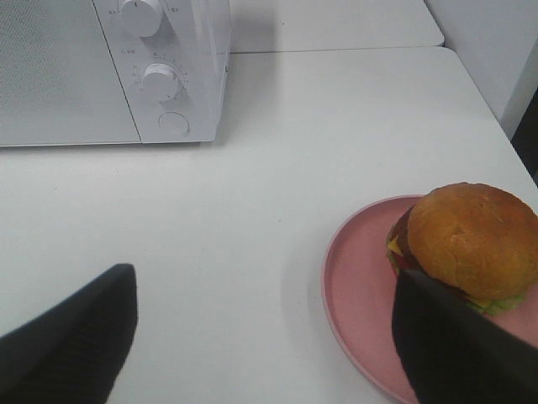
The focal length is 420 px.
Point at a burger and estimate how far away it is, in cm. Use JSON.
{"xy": [472, 238], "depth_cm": 30.8}
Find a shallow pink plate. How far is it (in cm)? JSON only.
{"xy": [357, 279], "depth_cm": 38.9}
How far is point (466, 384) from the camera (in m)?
0.085
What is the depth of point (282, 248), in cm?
42.3
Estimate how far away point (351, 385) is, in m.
0.330
